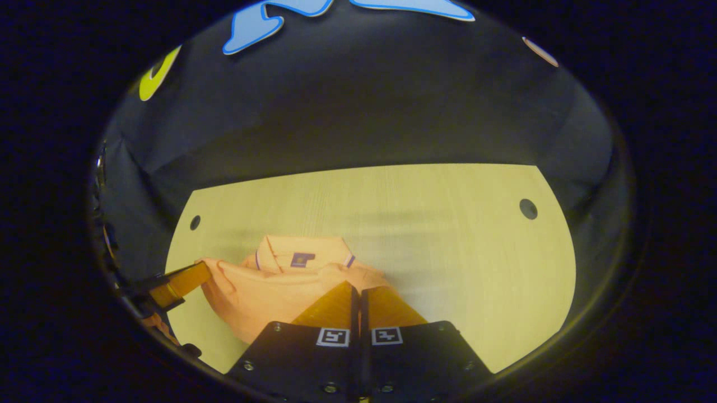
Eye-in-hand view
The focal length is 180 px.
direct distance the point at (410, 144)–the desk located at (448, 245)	22.6 centimetres
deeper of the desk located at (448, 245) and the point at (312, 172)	the point at (312, 172)
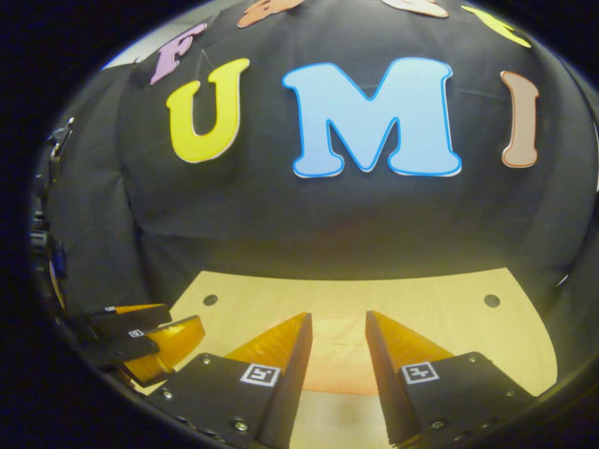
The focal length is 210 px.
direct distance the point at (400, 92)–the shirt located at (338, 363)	66.5 centimetres
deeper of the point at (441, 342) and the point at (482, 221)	the point at (482, 221)
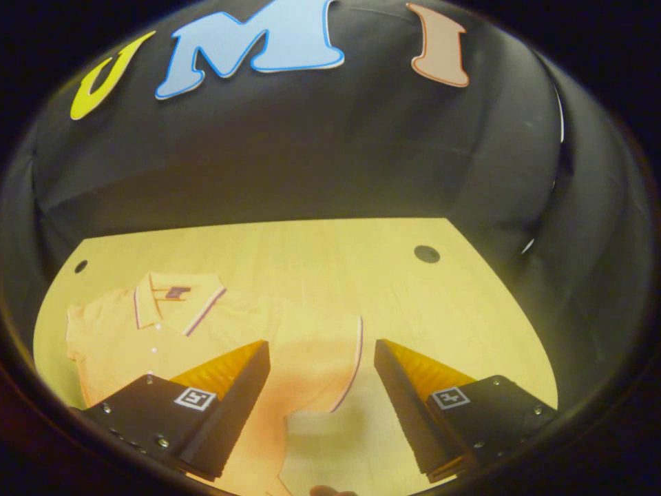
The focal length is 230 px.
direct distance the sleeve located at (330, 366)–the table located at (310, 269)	19.8 centimetres
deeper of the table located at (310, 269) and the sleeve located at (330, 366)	the table
